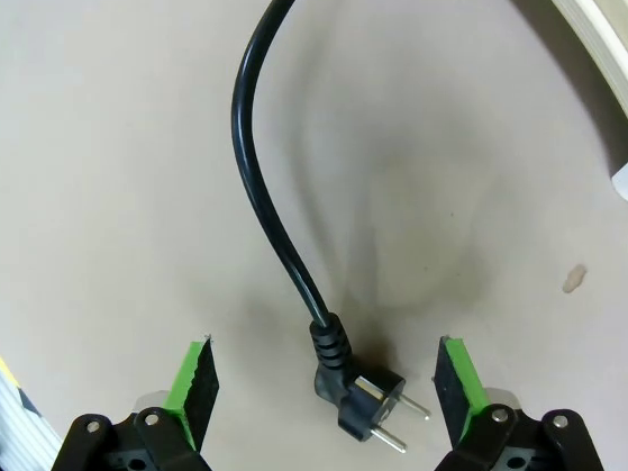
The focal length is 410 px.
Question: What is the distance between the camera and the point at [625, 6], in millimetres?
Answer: Roughly 86 millimetres.

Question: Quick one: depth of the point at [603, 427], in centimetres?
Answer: Roughly 18.3 centimetres.

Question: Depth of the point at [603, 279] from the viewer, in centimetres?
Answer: Roughly 16.7 centimetres.

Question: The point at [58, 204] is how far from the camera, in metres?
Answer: Roughly 0.206 metres.

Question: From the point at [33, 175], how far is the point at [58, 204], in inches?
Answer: Roughly 1.1 inches.

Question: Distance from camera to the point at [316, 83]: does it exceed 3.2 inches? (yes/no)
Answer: Yes.

